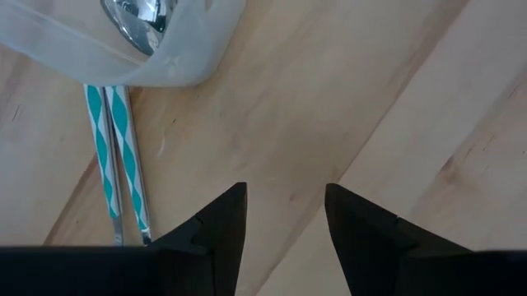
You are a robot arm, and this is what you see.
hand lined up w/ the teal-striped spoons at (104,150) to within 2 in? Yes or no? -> No.
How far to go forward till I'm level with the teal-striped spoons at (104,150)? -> 2.3 in.
